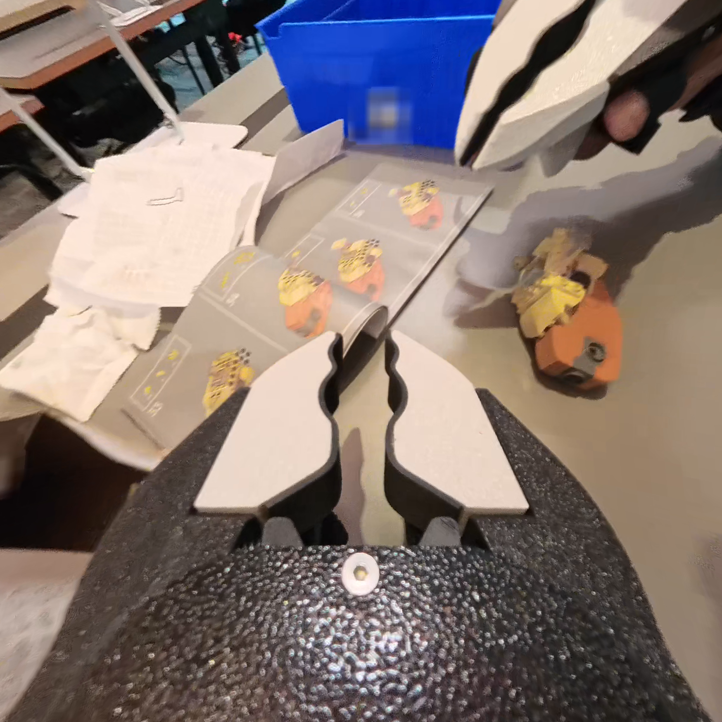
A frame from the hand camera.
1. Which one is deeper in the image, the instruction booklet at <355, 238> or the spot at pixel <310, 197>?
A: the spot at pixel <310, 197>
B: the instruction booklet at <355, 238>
A
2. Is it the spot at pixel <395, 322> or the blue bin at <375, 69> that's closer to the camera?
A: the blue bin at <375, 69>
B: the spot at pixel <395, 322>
B
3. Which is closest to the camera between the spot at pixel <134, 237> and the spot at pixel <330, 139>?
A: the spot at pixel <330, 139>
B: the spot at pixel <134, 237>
B
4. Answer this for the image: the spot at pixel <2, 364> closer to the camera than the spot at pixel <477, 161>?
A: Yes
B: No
B
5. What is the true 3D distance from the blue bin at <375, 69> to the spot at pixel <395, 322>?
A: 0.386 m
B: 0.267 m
B
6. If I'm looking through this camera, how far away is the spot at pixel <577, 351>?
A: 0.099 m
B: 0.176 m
B
